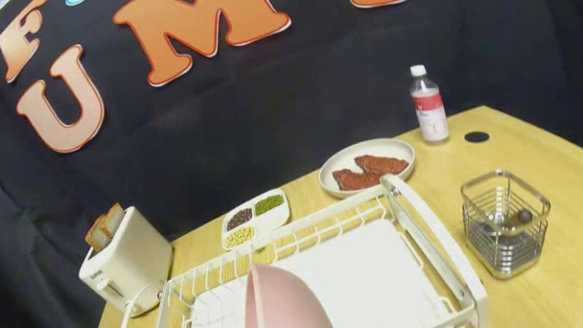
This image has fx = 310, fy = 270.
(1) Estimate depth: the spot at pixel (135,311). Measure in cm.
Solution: 48.8
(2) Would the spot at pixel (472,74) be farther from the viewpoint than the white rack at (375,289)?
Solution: Yes.
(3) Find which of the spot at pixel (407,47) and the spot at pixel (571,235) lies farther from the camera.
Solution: spot at pixel (407,47)
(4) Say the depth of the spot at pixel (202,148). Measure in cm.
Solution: 75.2
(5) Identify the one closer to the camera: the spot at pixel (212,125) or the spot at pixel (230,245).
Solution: spot at pixel (230,245)
